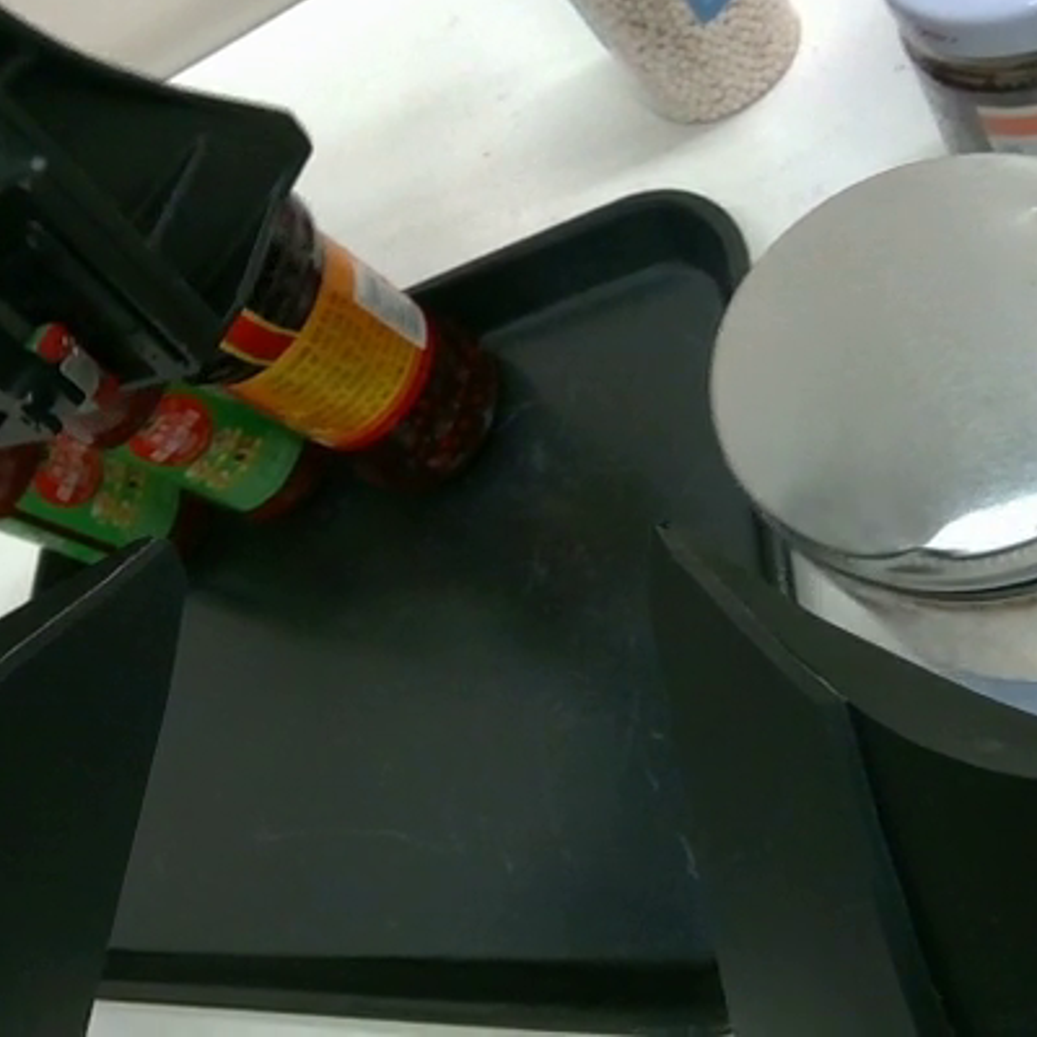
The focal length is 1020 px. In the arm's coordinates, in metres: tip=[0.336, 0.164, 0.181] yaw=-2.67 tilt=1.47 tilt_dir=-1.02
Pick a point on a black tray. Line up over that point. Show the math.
Black tray: pixel (416, 815)
Spot straight below the gripper: (807, 769)
Offset right in the picture ≈ -0.124 m
Offset up in the picture ≈ 0.006 m (measured in the arm's xy plane; from this camera angle, the point appears below the landing spot)
Picture right, in the arm's axes = (cos(yaw), sin(yaw)) = (cos(-2.67), sin(-2.67)) = (-0.891, -0.454)
Picture up, in the arm's axes = (-sin(yaw), cos(yaw)) = (0.454, -0.891)
Move = offset right × picture right + offset up × picture up = -0.124 × (-0.891, -0.454) + 0.006 × (0.454, -0.891) = (0.113, 0.051) m
Target = tip + move = (0.336, 0.164) + (0.113, 0.051) = (0.449, 0.215) m
Length of the move = √(0.113² + 0.051²) = 0.124 m
Already lined up (within 0.02 m)? 0.124 ≥ 0.02, so no
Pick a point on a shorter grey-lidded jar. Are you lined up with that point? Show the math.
Shorter grey-lidded jar: pixel (973, 361)
Spot straight below the gripper: (807, 769)
Offset right in the picture ≈ 0.077 m
Offset up in the picture ≈ 0.008 m
Picture right, in the arm's axes = (cos(yaw), sin(yaw)) = (cos(-2.67), sin(-2.67)) = (-0.891, -0.454)
Picture up, in the arm's axes = (-sin(yaw), cos(yaw)) = (0.454, -0.891)
Move = offset right × picture right + offset up × picture up = 0.077 × (-0.891, -0.454) + 0.008 × (0.454, -0.891) = (-0.065, -0.042) m
Target = tip + move = (0.336, 0.164) + (-0.065, -0.042) = (0.271, 0.122) m
Length of the move = √((-0.065)² + (-0.042)²) = 0.077 m
Lined up (within 0.02 m)? 0.077 ≥ 0.02, so no
